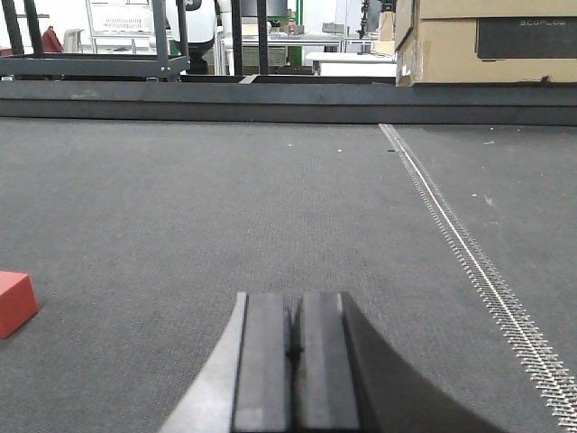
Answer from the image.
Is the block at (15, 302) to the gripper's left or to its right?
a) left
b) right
a)
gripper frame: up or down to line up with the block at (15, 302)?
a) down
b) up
a)
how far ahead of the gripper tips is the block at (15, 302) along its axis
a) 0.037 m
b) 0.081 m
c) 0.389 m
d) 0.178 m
d)
